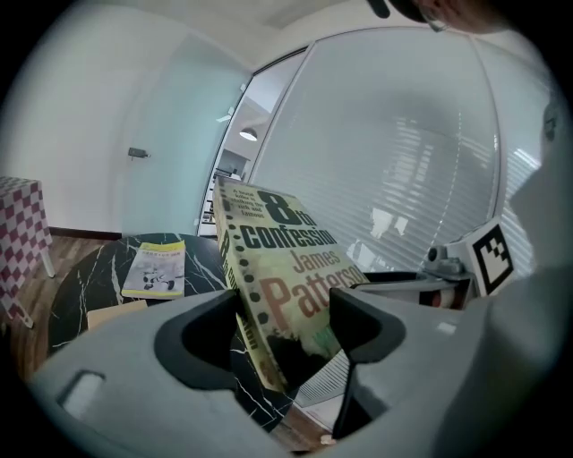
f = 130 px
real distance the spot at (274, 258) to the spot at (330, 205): 61.3 centimeters
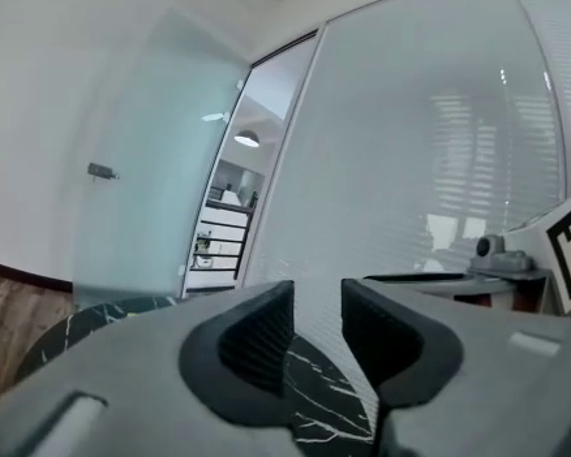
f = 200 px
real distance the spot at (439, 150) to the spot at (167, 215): 179.9 centimeters
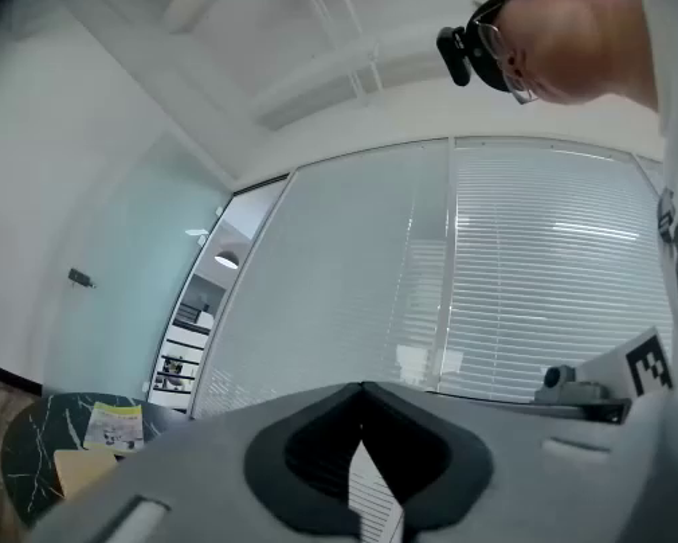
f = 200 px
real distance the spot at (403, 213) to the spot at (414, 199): 8.4 centimeters
